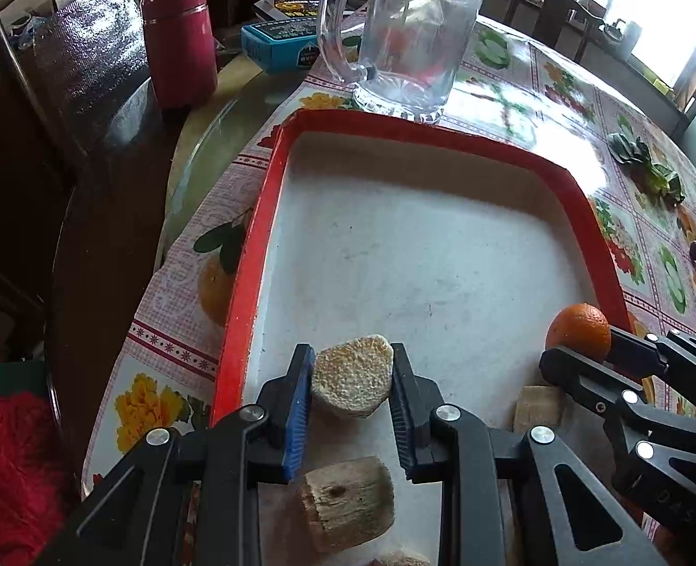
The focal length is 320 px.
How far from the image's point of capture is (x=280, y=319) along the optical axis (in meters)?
0.139

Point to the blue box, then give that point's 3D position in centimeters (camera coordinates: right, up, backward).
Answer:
(278, 40), at (-6.2, 21.6, -21.8)

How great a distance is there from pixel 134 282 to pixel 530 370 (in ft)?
0.775

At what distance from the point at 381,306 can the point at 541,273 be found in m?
0.108

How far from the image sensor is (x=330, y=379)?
0.100 metres

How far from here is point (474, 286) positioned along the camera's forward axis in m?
0.160

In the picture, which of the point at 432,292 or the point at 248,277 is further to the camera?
the point at 432,292

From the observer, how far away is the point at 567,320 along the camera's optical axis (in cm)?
12.1

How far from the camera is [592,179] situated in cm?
24.1

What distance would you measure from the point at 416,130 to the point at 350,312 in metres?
0.121

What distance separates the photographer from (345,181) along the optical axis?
7.04 inches

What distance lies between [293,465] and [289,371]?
3.4cm

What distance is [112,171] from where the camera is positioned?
0.702 feet

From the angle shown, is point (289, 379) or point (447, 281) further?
point (447, 281)

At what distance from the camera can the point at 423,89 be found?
210 millimetres

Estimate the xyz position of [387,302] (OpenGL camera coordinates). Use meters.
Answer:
(0.019, -0.009, -0.150)

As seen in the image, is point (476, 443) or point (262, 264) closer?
point (476, 443)

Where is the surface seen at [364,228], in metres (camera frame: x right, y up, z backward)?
(0.009, 0.029, -0.167)
